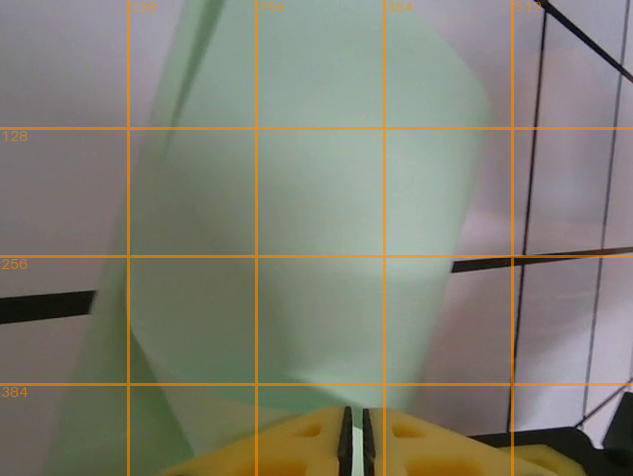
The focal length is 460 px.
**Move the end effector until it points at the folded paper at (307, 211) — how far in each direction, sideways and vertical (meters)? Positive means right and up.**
[-0.012, 0.035]

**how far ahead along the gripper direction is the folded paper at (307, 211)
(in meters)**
0.031

